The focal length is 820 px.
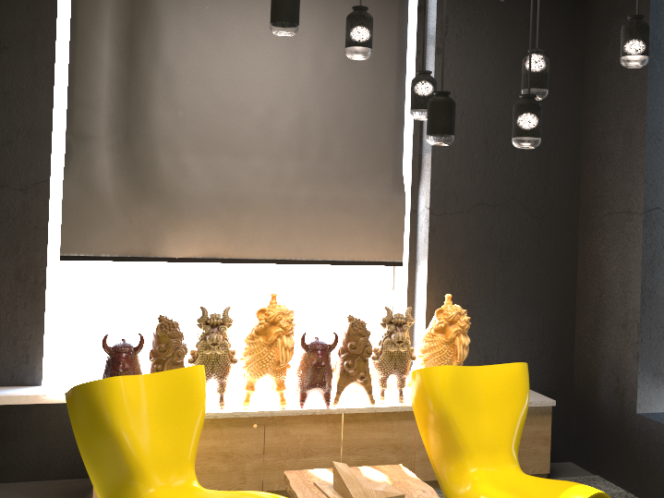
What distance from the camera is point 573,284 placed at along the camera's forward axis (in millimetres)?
5595

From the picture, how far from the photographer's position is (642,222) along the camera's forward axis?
4.93 meters

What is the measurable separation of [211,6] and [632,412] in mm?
3593

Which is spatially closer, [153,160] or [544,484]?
[544,484]

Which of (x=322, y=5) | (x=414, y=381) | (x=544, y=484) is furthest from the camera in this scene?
(x=322, y=5)

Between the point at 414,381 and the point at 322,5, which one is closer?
the point at 414,381

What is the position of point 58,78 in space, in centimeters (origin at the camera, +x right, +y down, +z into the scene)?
(-171, -106, 507)

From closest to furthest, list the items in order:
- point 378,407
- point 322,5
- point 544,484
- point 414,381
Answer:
point 544,484, point 414,381, point 378,407, point 322,5

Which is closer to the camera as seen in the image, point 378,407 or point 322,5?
point 378,407

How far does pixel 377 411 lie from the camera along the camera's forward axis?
4.79 metres

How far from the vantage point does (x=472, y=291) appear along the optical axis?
5387 mm

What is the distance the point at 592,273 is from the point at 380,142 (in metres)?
1.65

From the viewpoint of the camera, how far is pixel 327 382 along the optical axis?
184 inches

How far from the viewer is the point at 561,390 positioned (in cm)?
561

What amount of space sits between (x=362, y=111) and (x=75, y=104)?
180 cm

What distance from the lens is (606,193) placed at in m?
5.28

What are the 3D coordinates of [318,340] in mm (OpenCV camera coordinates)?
(-78, 517, 4678)

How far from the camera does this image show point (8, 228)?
188 inches

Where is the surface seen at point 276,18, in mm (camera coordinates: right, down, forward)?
(-230, -954, 3341)

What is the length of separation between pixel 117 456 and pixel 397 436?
1.83m

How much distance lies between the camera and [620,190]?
5.14 meters

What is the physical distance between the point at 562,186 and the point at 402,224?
1.14m

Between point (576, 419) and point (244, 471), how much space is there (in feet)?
7.73
